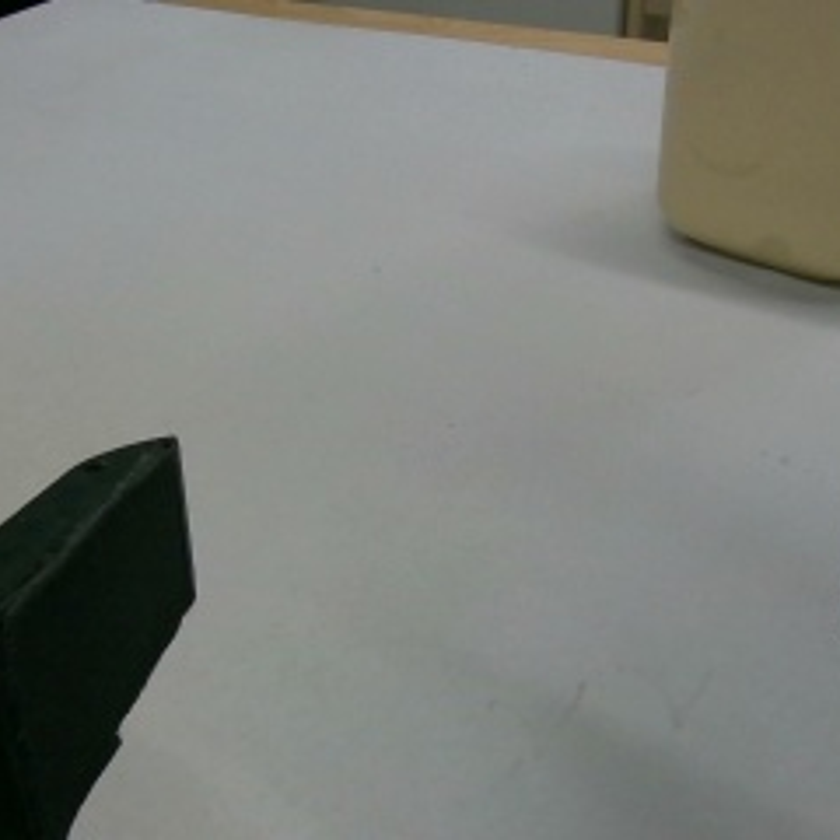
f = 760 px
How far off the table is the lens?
0.141 metres
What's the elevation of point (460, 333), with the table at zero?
0.000 metres
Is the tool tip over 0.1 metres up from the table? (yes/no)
No
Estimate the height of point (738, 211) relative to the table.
0.020 metres
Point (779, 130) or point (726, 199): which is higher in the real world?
Point (779, 130)
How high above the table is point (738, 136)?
0.044 metres
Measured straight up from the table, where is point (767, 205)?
0.025 metres
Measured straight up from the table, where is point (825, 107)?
0.056 metres
